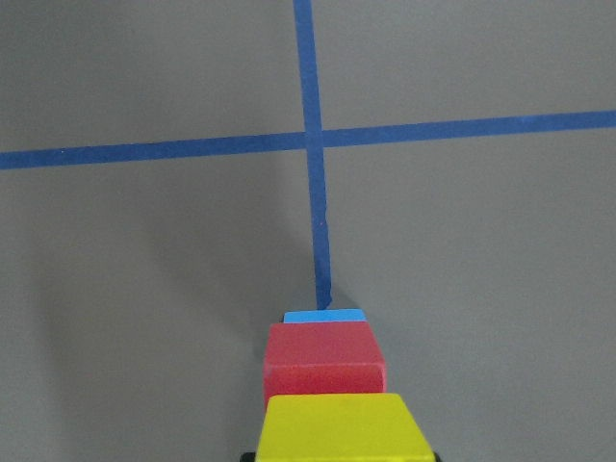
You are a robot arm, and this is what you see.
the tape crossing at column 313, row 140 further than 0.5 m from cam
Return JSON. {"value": false}
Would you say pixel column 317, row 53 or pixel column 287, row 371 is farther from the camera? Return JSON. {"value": "pixel column 317, row 53"}
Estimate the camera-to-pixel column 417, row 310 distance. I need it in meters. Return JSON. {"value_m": 0.283}
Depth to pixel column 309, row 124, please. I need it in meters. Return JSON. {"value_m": 0.265}
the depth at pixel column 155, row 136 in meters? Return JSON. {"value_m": 0.265}
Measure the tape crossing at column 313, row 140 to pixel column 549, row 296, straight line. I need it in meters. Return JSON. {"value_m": 0.178}
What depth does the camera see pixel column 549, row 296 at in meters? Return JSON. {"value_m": 0.283}
